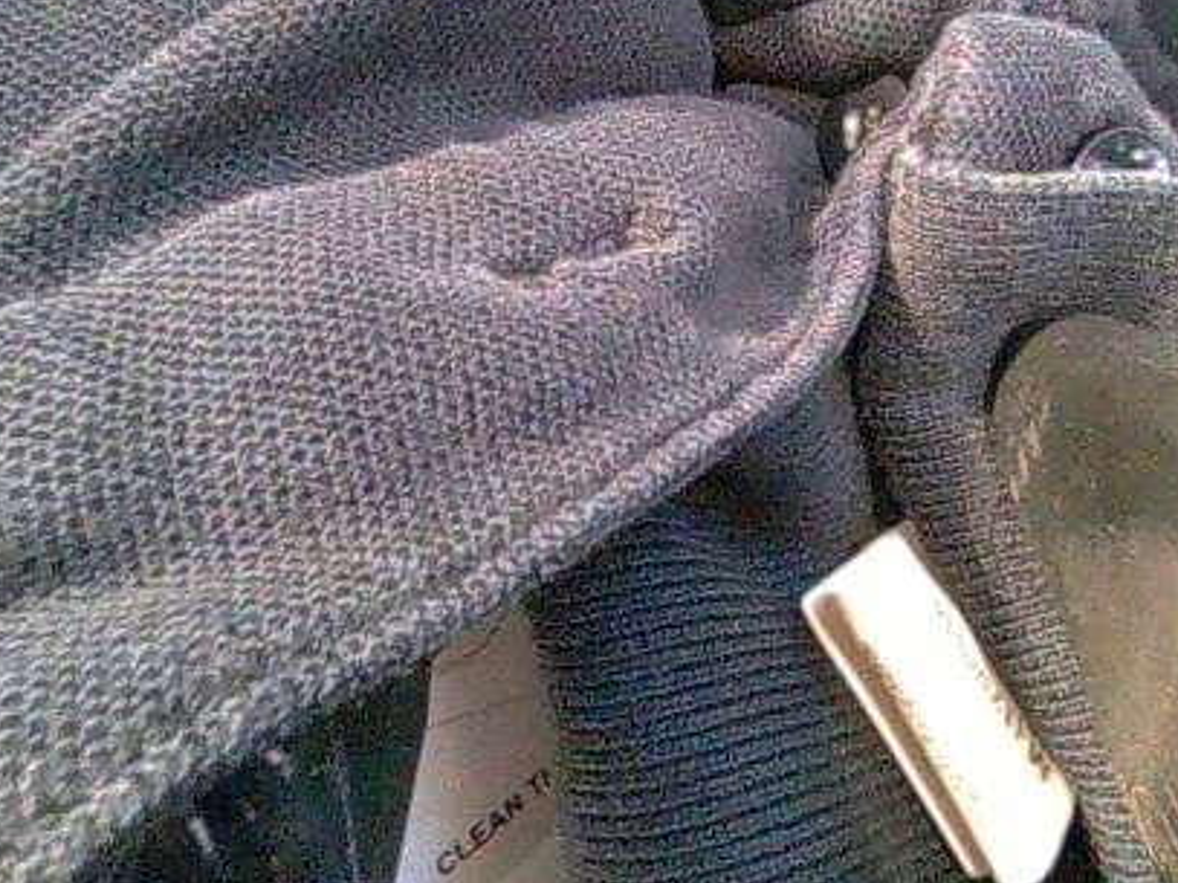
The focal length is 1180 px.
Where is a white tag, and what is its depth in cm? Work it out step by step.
Position in the image: (936, 699)
Edge pixels: (847, 561), (1048, 877)
Span in the image = sqrt((1048 - 847)**2 + (877 - 561)**2) = 375 px
Real span ~ 2.6 cm
Distance from the camera = focal length * real span / span in the image = 1180 * 2.6 / 375 = 8.2 cm
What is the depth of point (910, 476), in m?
0.095
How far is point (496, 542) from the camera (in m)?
0.062
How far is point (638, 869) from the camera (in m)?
0.085
